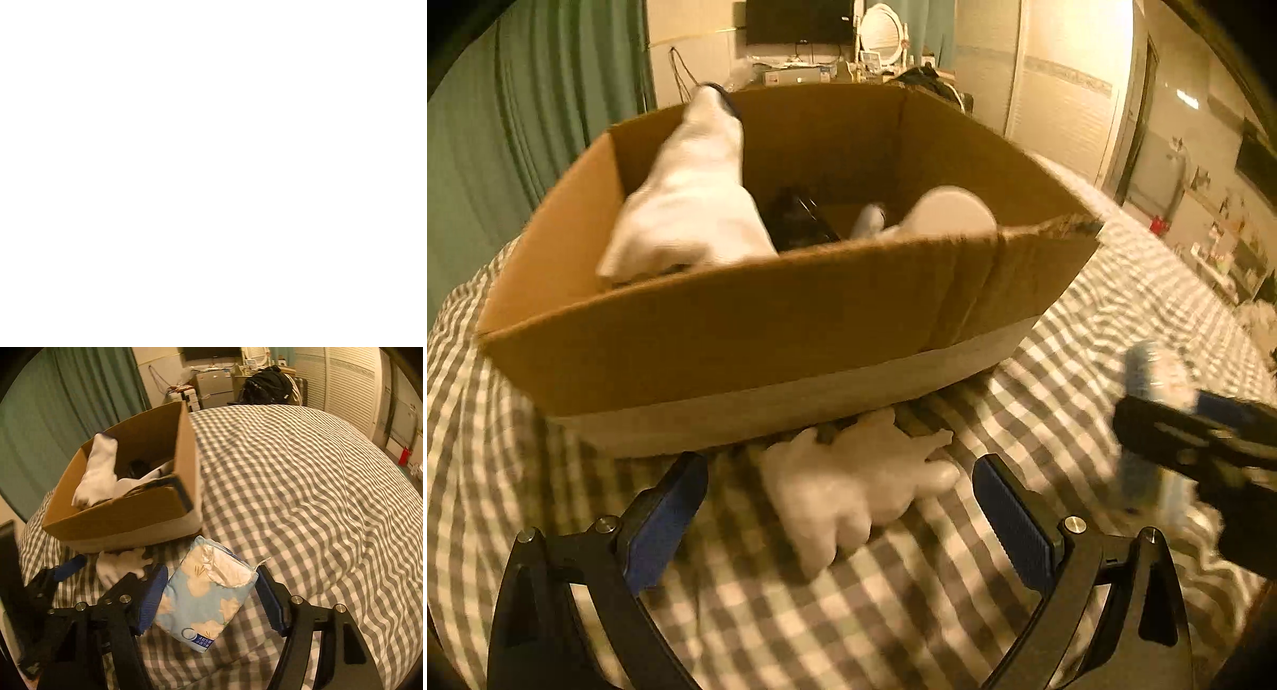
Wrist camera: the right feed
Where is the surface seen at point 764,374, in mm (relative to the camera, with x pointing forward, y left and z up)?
(91, 22, -3)

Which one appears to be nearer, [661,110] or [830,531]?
[830,531]

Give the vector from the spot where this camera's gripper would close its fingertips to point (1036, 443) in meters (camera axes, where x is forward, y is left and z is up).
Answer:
(0.012, -0.100, -0.007)

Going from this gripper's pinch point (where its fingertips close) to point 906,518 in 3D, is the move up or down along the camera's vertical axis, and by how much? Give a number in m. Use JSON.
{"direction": "down", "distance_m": 0.031}

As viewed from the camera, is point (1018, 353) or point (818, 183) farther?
point (818, 183)

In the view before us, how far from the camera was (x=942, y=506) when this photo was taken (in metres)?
0.128

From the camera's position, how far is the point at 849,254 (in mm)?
63

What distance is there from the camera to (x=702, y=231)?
11.1 cm

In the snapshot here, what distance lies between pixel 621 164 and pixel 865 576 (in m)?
0.269

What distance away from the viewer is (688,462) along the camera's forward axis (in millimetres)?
96

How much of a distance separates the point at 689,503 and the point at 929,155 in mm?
218

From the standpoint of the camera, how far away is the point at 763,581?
10.8 cm

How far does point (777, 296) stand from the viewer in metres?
0.068

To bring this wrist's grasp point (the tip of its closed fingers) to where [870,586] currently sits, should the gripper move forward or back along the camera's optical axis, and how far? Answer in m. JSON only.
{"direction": "back", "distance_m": 0.023}

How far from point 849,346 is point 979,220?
62 mm

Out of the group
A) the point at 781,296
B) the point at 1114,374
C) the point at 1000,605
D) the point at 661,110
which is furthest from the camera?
the point at 1114,374

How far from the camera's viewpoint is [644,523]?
0.065m

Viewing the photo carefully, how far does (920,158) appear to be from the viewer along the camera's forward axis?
0.181 meters

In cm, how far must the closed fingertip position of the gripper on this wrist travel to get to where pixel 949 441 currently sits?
5.0

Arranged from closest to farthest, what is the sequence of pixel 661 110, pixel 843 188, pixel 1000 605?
pixel 1000 605
pixel 661 110
pixel 843 188

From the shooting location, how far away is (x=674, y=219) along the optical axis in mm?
108

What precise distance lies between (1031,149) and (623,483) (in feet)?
8.570

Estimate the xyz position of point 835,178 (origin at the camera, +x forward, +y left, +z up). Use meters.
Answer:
(0.223, 0.005, 0.140)

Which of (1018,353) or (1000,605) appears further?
(1018,353)

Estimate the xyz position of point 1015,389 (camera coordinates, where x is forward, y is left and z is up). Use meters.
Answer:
(0.159, -0.094, -0.015)

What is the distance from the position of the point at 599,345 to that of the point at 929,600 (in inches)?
5.58
